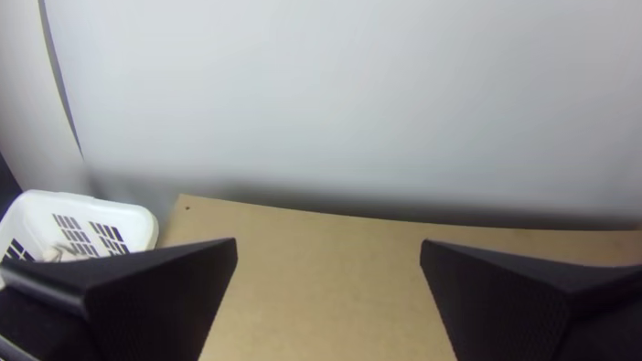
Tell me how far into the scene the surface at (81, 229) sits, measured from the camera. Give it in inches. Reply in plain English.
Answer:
The depth of the surface at (81, 229) is 18.6 in.
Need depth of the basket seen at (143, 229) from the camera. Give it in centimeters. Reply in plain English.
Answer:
From the lens, the basket seen at (143, 229) is about 40.1 cm away.
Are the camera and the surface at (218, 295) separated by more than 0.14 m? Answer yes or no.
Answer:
no
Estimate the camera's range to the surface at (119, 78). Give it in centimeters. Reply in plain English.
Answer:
The depth of the surface at (119, 78) is 48.6 cm.
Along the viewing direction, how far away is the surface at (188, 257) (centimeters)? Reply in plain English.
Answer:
The distance from the camera to the surface at (188, 257) is 7.6 cm.
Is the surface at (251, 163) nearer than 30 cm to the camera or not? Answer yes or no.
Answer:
no
